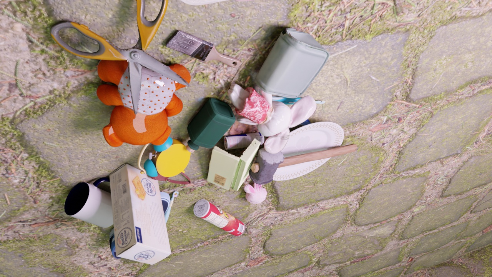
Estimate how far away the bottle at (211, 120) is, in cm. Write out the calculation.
Edge pixels: (226, 103), (191, 149)
Real size parallel to the image plane ≈ 12.5 cm
Apparent size = sqrt((226 - 191)^2 + (149 - 103)^2) = 58 px
Focal length ≈ 350 px
Depth = focal length * real size / apparent size = 350 * 12.5 / 58 = 75.4 cm
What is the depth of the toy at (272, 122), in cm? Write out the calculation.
Edge pixels: (230, 101), (315, 101)
Real size parallel to the image plane ≈ 18.1 cm
Apparent size = 315 - 230 = 85 px
Depth = focal length * real size / apparent size = 350 * 18.1 / 85 = 74.5 cm
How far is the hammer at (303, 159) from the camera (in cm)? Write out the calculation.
Edge pixels: (250, 168), (357, 147)
Real size parallel to the image plane ≈ 28.4 cm
Apparent size = sqrt((357 - 250)^2 + (168 - 147)^2) = 109 px
Depth = focal length * real size / apparent size = 350 * 28.4 / 109 = 91.2 cm
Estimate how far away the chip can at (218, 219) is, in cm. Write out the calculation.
Edge pixels: (194, 204), (244, 230)
Real size parallel to the image plane ≈ 17.0 cm
Apparent size = sqrt((244 - 194)^2 + (230 - 204)^2) = 56 px
Depth = focal length * real size / apparent size = 350 * 17.0 / 56 = 106.2 cm
